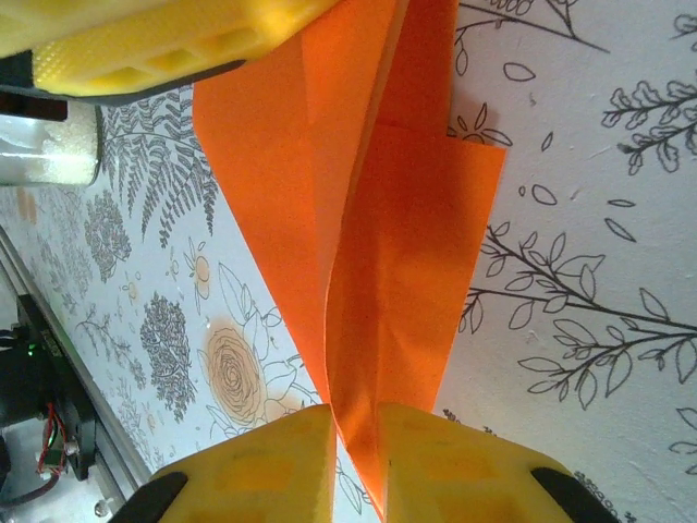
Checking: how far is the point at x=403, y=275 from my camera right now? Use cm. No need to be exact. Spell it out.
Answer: Ten centimetres
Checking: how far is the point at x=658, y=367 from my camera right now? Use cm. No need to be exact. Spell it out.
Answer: Seven centimetres
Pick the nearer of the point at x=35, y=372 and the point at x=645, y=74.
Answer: The point at x=645, y=74
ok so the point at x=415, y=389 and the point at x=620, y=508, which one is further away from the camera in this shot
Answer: The point at x=415, y=389
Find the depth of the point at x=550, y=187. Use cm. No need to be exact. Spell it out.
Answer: Eight centimetres
